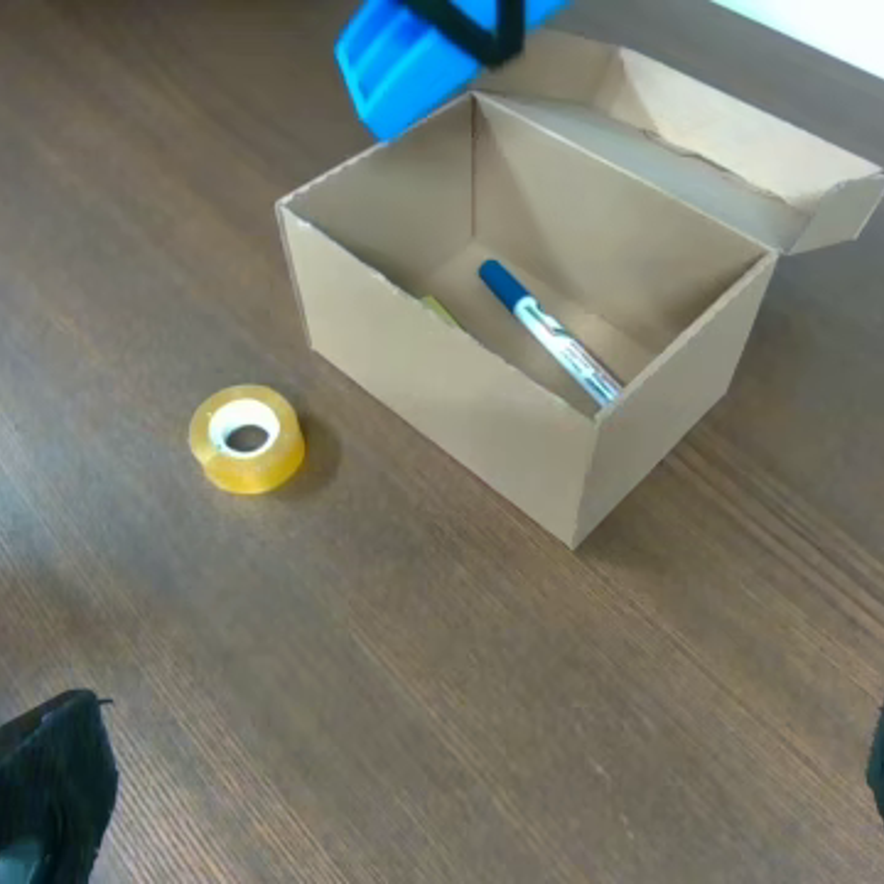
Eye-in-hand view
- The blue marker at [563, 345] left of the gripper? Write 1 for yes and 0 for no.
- 0
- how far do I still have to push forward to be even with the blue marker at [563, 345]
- That'd be 0.355 meters.
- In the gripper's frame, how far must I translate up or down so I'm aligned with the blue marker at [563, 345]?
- Move the gripper 0.066 meters down.
